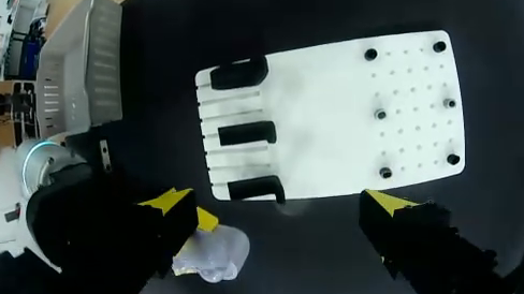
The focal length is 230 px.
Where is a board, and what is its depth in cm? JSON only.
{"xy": [322, 115], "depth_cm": 22.5}
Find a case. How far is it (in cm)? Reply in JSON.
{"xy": [213, 253], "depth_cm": 9.3}
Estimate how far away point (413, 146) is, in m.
0.21
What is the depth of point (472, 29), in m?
0.19
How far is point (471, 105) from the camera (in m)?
0.19
